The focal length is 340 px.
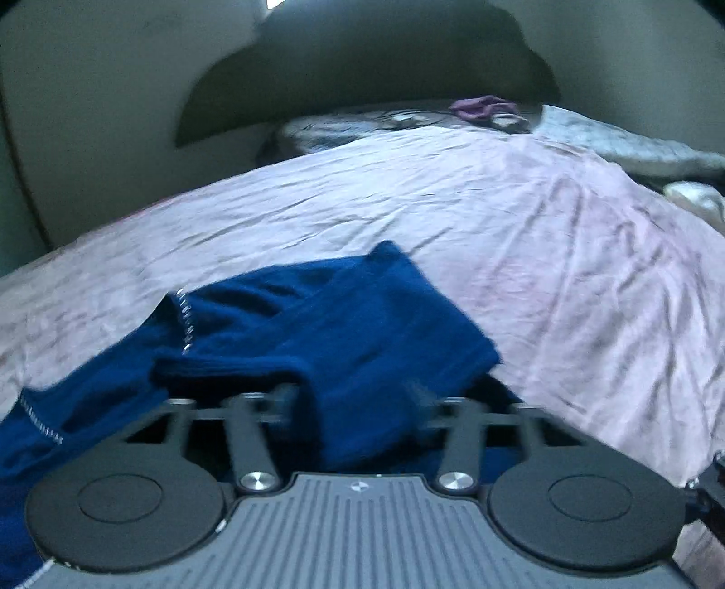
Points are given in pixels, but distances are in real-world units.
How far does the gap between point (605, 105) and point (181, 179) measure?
2.387 meters

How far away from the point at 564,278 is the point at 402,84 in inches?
54.00

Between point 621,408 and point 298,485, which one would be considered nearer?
point 298,485

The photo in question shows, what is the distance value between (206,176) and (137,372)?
121.8cm

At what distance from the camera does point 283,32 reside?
3.149 ft

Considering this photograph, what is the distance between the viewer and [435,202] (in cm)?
38.6

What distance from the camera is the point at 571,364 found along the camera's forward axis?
0.189 meters

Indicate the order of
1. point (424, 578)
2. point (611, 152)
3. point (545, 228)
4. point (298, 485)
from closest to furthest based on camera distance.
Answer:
point (424, 578), point (298, 485), point (545, 228), point (611, 152)

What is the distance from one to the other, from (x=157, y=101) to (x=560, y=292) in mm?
1379

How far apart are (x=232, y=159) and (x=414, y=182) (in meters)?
1.032

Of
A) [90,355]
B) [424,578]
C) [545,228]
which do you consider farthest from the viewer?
[545,228]

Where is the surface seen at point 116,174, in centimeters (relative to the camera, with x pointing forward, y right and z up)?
(100.3, -97.1, 50.9)

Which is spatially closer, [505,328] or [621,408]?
[621,408]

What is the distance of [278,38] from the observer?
970 mm

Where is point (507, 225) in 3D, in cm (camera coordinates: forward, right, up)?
(32.9, 15.6, 8.2)

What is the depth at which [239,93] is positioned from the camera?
3.436 ft

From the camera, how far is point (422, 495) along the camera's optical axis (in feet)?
0.183

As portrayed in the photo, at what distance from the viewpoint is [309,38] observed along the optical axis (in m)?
1.010

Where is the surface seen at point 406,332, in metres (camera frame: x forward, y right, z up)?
(0.204, 0.028, -0.018)

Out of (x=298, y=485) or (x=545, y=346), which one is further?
(x=545, y=346)

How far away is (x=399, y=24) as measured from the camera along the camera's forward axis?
42.49 inches

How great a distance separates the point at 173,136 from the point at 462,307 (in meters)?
1.296

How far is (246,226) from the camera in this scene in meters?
0.401
